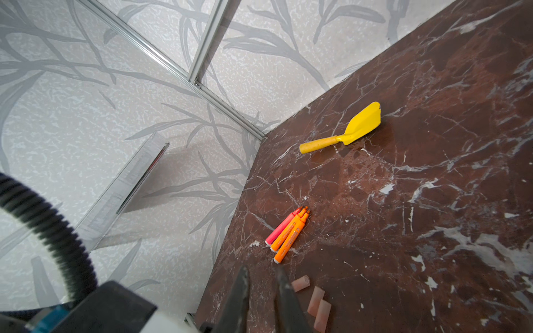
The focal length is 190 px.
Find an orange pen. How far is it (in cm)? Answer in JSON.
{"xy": [300, 223], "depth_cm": 39.2}
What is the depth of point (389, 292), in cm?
22.6
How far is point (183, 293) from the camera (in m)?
0.639
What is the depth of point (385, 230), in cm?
26.4
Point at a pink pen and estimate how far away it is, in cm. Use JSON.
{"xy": [269, 241], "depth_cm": 44.5}
